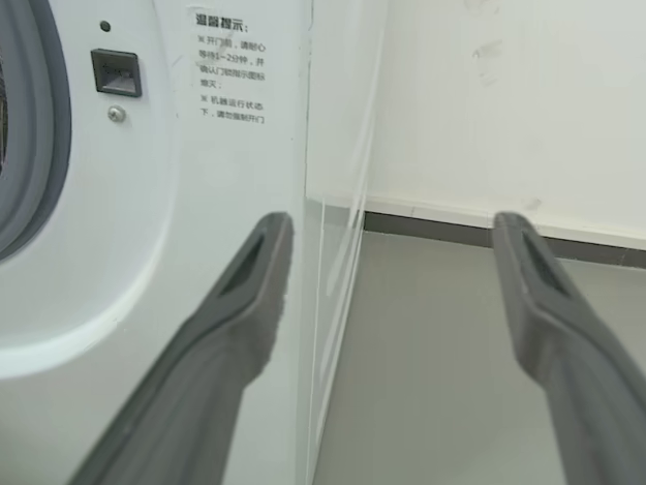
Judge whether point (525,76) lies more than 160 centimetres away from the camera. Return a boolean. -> False
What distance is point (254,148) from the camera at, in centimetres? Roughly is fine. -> Roughly 24 centimetres.
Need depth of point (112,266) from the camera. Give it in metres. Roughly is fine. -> Roughly 0.34 metres.
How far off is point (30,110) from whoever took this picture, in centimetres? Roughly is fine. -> Roughly 28 centimetres.
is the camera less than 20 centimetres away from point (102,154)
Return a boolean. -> False
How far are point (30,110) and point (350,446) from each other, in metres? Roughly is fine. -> Roughly 0.51 metres.
